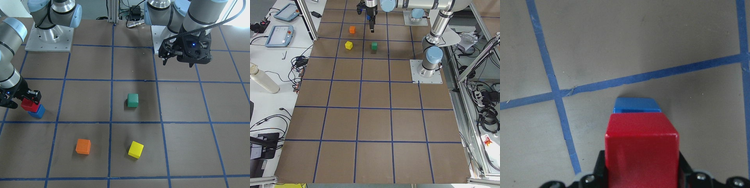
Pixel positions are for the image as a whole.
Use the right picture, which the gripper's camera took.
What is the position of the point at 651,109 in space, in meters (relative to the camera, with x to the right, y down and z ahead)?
(0.026, 0.015, 0.184)

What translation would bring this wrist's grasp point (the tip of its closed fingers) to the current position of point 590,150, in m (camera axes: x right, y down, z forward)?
(-0.060, 0.018, 0.086)

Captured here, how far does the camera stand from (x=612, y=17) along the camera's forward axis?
0.697 feet

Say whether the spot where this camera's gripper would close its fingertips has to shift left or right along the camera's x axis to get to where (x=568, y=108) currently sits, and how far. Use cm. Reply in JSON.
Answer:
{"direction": "left", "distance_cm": 8.5}

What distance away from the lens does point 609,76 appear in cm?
22.6

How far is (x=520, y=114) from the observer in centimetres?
23.7

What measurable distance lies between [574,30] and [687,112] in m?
0.173

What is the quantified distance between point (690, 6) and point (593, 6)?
0.365ft

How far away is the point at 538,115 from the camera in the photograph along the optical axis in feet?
0.777

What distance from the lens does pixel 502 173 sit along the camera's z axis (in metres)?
0.254

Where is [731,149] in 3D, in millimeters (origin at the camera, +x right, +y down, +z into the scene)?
(142, 74, 243)

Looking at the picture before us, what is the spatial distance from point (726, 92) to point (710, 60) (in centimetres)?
4.6

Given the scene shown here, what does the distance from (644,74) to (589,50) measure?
73 millimetres

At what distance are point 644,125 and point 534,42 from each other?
17.1 centimetres

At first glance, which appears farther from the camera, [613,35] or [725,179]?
[725,179]

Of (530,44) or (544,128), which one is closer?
(530,44)

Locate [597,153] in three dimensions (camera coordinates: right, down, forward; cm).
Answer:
(-3.8, 8.1, 24.7)

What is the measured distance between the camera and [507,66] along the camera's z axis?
225 millimetres

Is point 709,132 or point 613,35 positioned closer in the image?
point 613,35

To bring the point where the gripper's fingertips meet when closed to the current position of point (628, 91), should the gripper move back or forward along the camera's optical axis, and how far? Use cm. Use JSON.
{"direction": "forward", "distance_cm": 6.9}

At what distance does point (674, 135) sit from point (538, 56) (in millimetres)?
186

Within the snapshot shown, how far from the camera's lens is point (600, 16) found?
0.212m

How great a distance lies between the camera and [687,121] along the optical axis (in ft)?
0.775

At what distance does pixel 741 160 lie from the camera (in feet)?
0.809

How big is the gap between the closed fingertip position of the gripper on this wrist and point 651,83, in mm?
99
